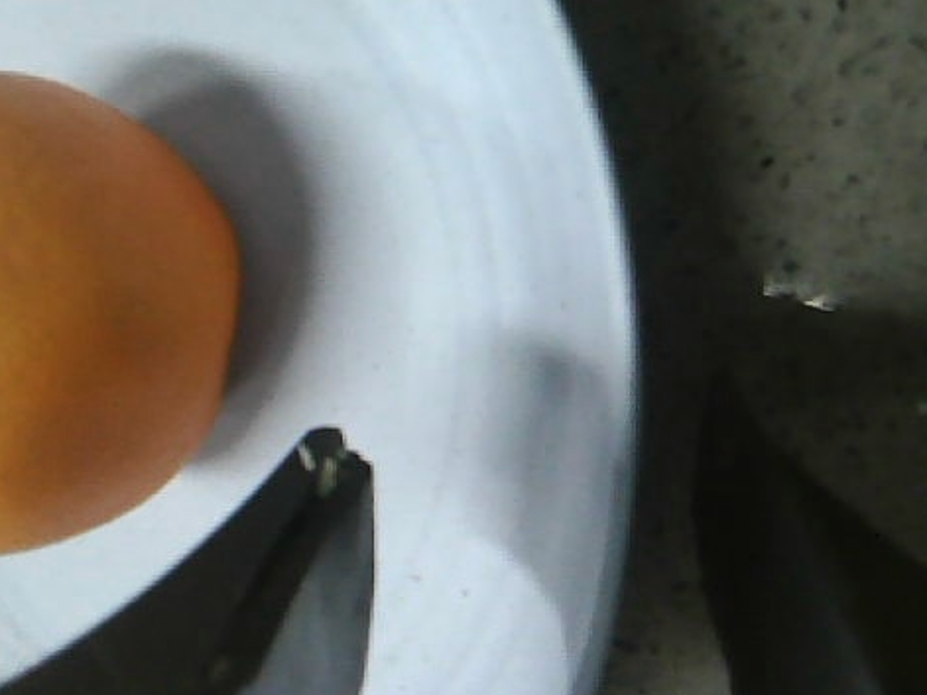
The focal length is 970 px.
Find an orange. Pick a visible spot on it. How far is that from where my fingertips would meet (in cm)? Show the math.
Where the fingertips would meet: pixel (532, 493), depth: about 11.7 cm
Orange: pixel (61, 254), depth: about 12.7 cm
Forward = object depth - fingertip depth = 12.7 - 11.7 = 1.0 cm
Right of the fingertips: about -6.1 cm
Down from the fingertips: about -2.8 cm
Distance = sqrt(forward^2 + right^2 + down^2) = sqrt(1.0^2 + (-6.1)^2 + (-2.8)^2) = 6.8 cm
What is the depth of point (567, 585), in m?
0.125
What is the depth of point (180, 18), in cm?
17.4
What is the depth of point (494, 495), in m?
0.146
